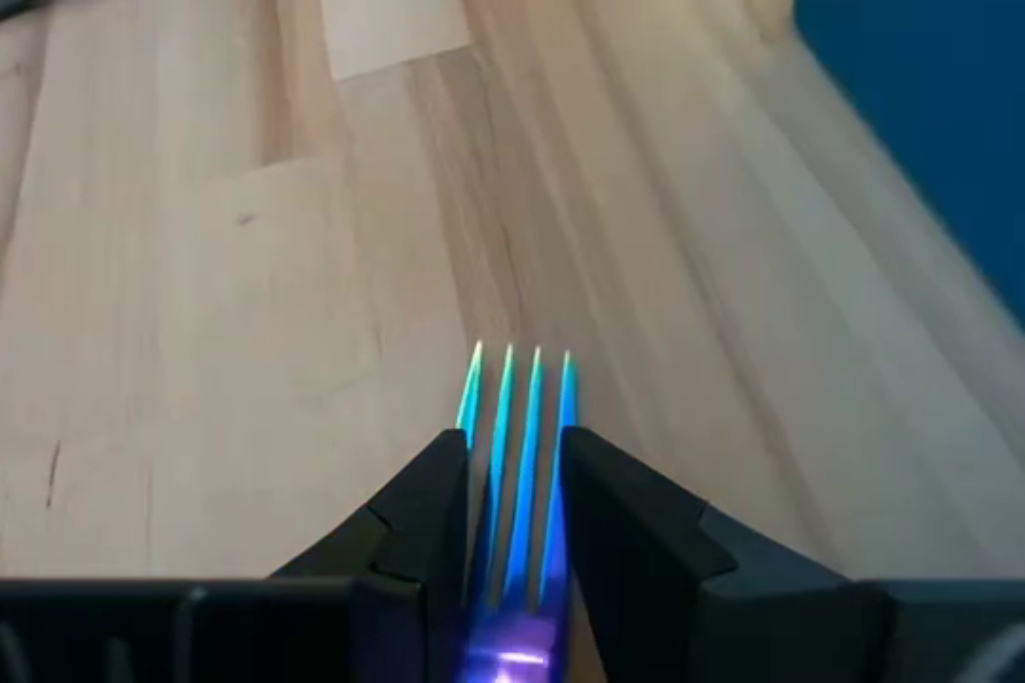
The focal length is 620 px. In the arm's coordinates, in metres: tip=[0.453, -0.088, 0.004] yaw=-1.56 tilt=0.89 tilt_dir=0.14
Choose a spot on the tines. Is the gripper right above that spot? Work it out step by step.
Tines: pixel (519, 553)
Spot straight below the gripper: (524, 460)
Gap right in the picture ≈ -0.002 m
Gap up in the picture ≈ -0.017 m
Picture right, in the arm's axes = (cos(yaw), sin(yaw)) = (cos(-1.56), sin(-1.56)) = (0.011, -1.000)
Picture up, in the arm's axes = (-sin(yaw), cos(yaw)) = (1.000, 0.011)
Move = gap right × picture right + gap up × picture up = -0.002 × (0.011, -1.000) + (-0.017) × (1.000, 0.011) = (-0.017, 0.002) m
Target = tip + move = (0.453, -0.088) + (-0.017, 0.002) = (0.436, -0.086) m
Distance to move = √((-0.017)² + 0.002²) = 0.017 m
Lined up (within 0.02 m)? 0.017 < 0.02, so yes
